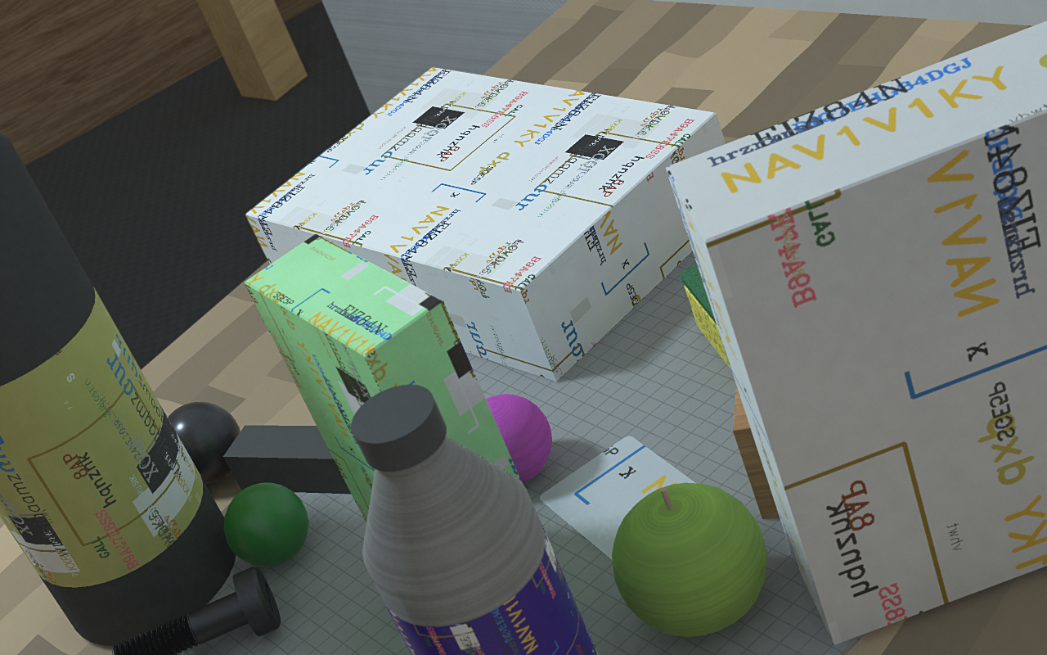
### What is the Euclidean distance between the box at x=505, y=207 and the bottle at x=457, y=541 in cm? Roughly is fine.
35 cm.

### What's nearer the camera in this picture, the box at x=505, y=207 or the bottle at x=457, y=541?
The bottle.

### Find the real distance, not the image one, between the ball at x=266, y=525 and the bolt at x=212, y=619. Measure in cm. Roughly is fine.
5 cm.

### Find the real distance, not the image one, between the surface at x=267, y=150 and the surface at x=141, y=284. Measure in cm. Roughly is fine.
37 cm.

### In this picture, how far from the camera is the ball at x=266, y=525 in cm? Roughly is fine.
82 cm.

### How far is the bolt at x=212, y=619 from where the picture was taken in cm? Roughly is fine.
79 cm.

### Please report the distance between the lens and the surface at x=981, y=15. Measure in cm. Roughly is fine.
115 cm.

